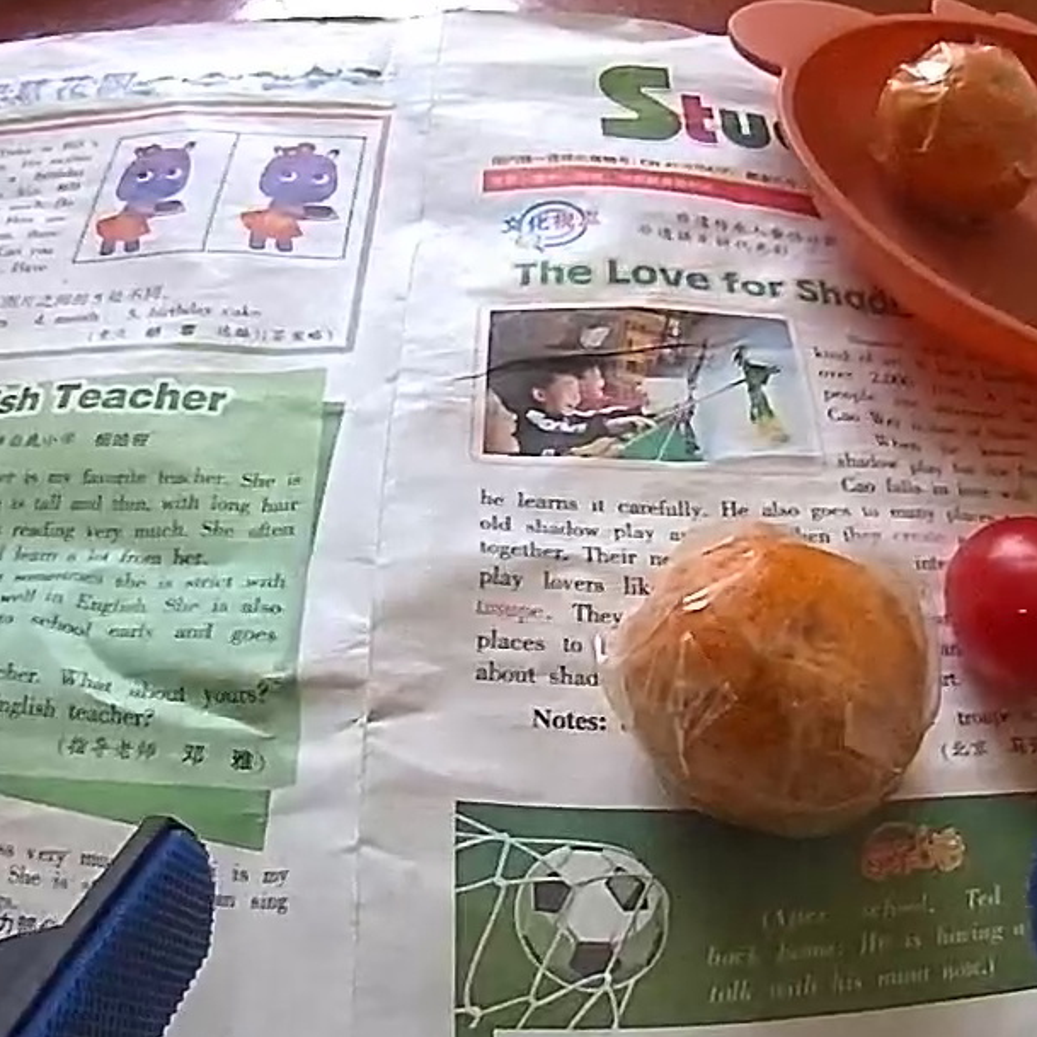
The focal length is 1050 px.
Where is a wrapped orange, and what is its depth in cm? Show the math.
Pixel: (775, 676)
Opposite edges: (616, 625), (926, 737)
Apparent size = √((926 - 616)² + (737 - 625)²) = 330 px
Physical size ≈ 4.4 cm
Distance = focal length · physical size / apparent size = 1050 · 4.4 / 330 = 14.0 cm
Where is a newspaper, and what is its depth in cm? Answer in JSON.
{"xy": [22, 523], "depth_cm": 16.4}
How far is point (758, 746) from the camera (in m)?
0.128
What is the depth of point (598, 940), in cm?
13.9
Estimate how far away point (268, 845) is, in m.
0.140
